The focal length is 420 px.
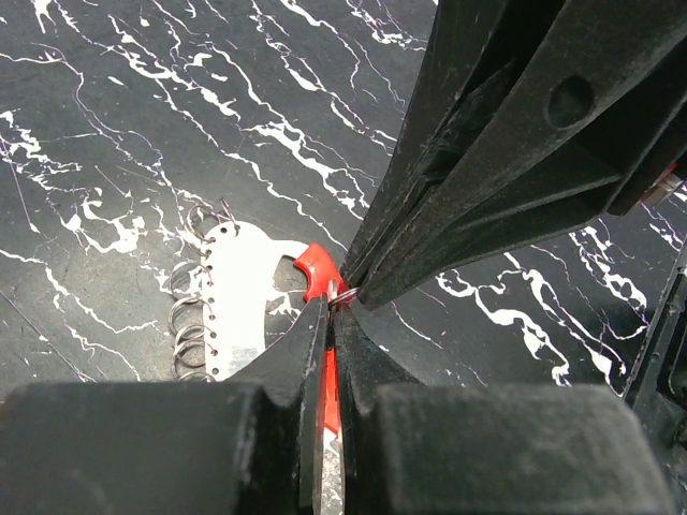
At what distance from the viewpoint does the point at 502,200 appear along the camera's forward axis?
11.2cm

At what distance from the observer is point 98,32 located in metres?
0.290

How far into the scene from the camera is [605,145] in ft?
0.351

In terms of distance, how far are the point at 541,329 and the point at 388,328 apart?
0.123 m

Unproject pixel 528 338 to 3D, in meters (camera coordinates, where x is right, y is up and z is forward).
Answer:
(0.139, -0.056, 0.301)

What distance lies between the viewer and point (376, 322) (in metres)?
0.270

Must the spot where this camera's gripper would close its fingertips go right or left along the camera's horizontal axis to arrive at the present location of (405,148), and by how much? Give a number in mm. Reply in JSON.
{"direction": "right", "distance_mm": 20}

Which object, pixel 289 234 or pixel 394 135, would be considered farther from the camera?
pixel 394 135

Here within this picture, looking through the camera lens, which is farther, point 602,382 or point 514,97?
point 602,382

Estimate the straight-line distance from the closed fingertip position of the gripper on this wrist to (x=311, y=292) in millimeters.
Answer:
112

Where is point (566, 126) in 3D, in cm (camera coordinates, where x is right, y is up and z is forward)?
(4.3, 2.5, 7.8)

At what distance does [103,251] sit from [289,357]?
0.190 meters

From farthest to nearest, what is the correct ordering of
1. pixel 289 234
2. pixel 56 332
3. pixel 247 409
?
1. pixel 289 234
2. pixel 56 332
3. pixel 247 409

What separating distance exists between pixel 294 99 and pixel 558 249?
0.798ft

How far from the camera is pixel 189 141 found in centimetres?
27.9

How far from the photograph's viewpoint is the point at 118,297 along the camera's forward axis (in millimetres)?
230

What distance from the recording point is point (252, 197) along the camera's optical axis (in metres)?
0.277

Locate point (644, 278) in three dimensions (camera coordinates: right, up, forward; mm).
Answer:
(268, -16, 361)

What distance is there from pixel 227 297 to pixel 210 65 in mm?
179

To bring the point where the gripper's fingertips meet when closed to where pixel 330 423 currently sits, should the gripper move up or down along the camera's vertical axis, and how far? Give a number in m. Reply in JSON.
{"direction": "down", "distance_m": 0.072}

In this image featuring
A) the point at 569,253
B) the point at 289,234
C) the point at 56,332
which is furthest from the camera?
the point at 569,253

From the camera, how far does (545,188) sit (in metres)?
0.111

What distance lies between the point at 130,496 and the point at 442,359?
0.264 meters

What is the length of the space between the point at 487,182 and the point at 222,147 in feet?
0.752

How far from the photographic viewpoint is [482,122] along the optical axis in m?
0.095

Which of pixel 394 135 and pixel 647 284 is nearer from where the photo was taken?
pixel 394 135

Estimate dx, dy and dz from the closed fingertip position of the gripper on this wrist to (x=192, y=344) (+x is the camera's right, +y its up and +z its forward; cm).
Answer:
(-7.7, -2.7, 8.1)
